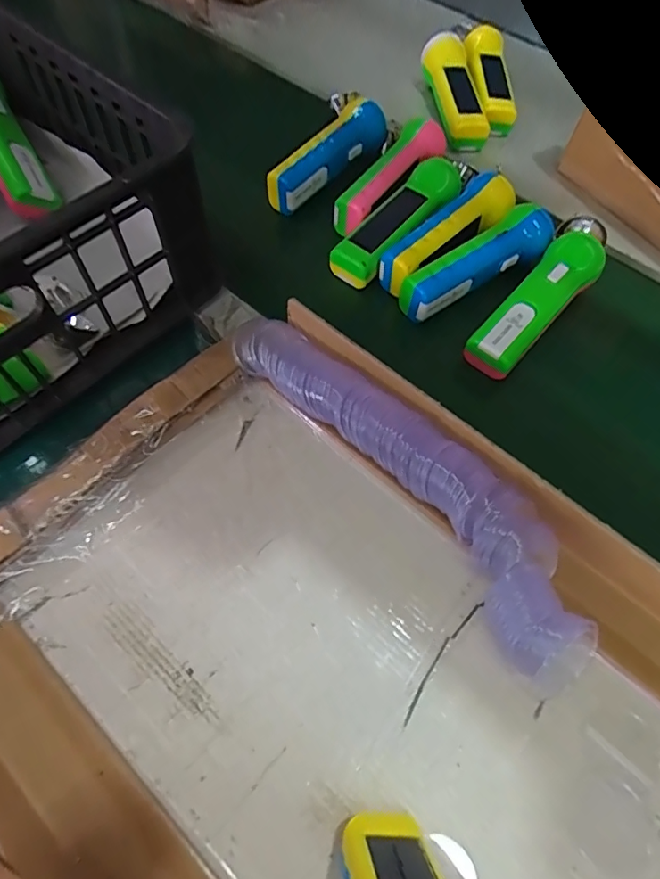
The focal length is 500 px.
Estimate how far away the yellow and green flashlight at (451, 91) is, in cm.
60.5
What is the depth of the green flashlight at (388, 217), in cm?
48.8
